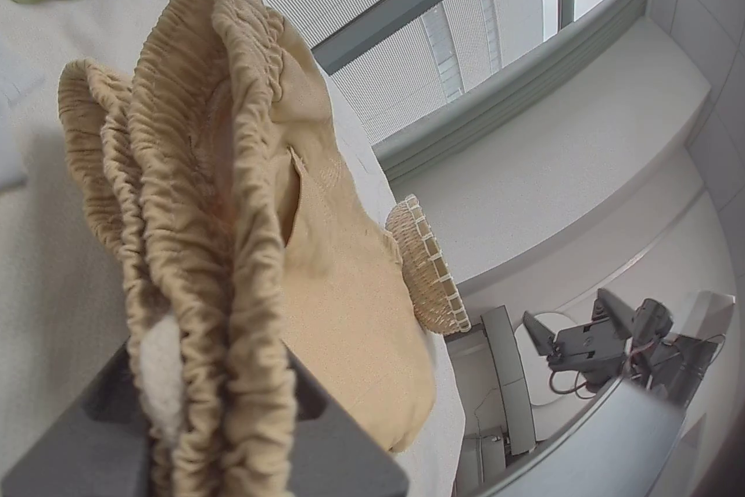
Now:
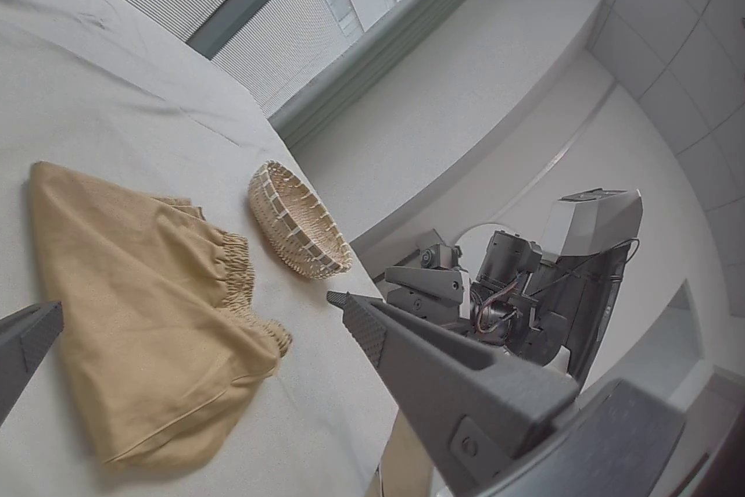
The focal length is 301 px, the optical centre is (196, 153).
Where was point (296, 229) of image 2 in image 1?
[444, 276]
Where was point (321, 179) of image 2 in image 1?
hidden
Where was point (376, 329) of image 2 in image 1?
on the gripper
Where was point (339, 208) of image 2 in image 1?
hidden
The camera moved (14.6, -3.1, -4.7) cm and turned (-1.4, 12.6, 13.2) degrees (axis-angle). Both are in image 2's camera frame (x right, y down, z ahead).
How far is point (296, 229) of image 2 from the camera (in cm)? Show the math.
In image 1: (444, 276)
Lens distortion: too large to triangulate
Depth ~ 45.6 cm
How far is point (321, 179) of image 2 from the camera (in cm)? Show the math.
In image 1: hidden, so can't triangulate
Depth ~ 194.5 cm
